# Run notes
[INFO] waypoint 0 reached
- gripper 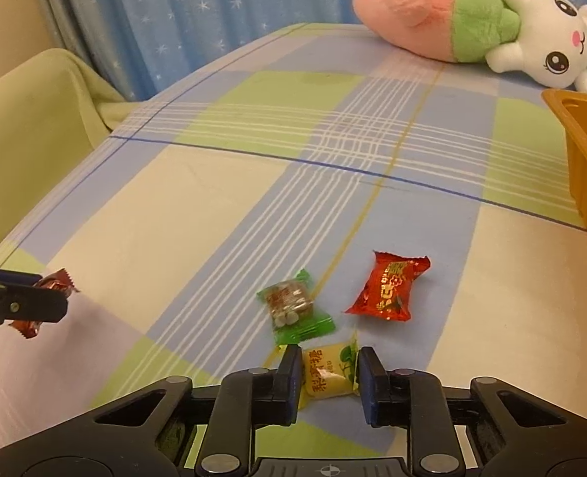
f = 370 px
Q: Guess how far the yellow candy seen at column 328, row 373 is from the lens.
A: 13 centimetres.
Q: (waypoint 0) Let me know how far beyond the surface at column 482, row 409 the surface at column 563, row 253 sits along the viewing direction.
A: 11 centimetres.
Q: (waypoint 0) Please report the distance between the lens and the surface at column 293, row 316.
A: 18 centimetres.
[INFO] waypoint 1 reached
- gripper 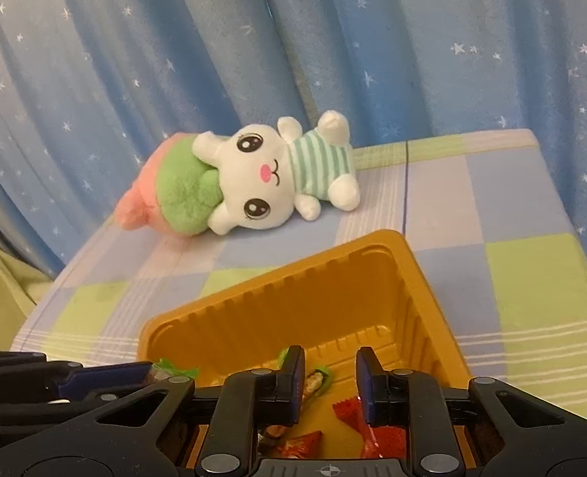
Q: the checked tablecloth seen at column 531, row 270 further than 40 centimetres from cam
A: No.
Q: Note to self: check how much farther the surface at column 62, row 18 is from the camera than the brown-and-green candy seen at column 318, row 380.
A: 31 centimetres.
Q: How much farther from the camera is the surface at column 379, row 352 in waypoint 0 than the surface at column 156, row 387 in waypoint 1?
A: 8 centimetres.
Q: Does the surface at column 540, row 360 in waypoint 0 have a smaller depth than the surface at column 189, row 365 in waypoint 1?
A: Yes.
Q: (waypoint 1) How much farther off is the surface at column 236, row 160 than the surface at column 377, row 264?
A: 15 centimetres.
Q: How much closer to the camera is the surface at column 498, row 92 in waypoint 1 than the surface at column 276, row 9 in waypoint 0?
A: 27 centimetres.
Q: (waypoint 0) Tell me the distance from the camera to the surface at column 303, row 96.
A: 38 centimetres.
